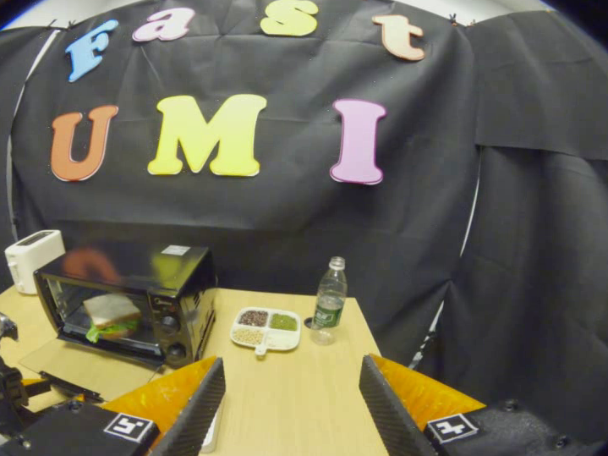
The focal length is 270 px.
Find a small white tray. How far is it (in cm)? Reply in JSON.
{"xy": [279, 339], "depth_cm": 60.3}
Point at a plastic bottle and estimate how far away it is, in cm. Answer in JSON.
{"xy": [332, 284], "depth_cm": 56.3}
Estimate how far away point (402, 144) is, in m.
0.736
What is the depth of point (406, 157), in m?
0.754
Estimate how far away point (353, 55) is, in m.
0.641
